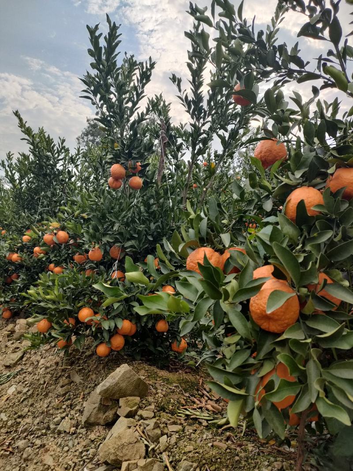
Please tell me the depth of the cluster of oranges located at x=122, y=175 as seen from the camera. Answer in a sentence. Measured from the camera, the cluster of oranges located at x=122, y=175 is 6.1 feet away.
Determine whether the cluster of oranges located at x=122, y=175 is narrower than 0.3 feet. nope
